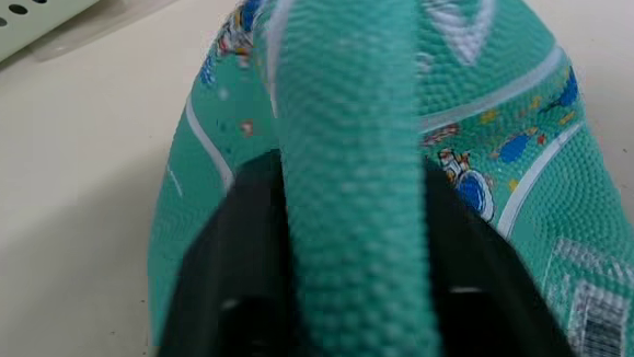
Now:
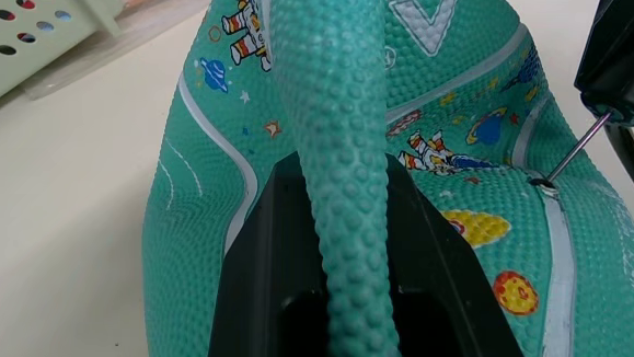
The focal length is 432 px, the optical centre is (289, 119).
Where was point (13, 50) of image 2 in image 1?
[25, 10]
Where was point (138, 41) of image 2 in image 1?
[148, 9]
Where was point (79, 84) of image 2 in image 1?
[88, 49]
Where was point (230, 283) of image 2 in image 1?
on the gripper
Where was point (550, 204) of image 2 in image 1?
moved
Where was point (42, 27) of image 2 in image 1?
out of view
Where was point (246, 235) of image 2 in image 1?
on the gripper
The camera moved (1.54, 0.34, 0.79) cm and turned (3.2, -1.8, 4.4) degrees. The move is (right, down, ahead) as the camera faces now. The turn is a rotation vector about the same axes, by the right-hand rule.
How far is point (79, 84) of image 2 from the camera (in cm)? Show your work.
Match in image 1: (88, 49)
Lens distortion: small
Corrected for the turn = (88, 49) rotated by (-3.2, 1.8, -4.4) degrees = (102, 89)
Shift in x = 102 − 79 = 23 px
Pixels from centre = 102 − 289 = -187 px
Depth = (focal length × move right − pixels from centre × move ahead) / shift = (432 × 1.54 − (-187) × 0.79) / 23 = (665.28 − (-147.73)) / 23 = 813.01 / 23 = 35.3 cm
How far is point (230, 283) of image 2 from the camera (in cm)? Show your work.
Match in image 1: it moves with the camera, so can't triangulate
Depth by eye ≈ 6.0 cm
